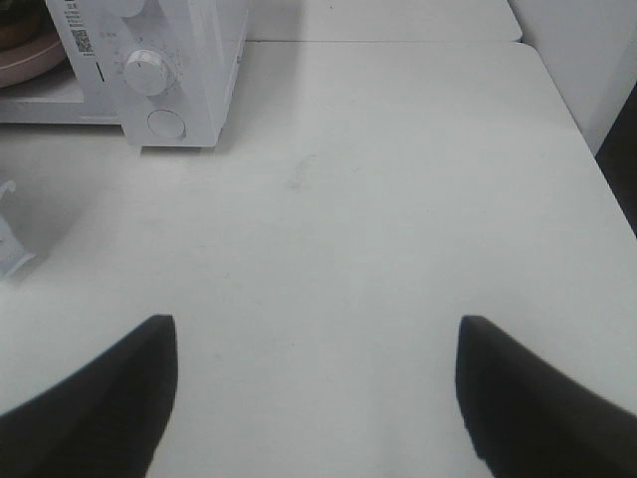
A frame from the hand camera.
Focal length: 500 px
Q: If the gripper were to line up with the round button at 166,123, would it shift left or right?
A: left
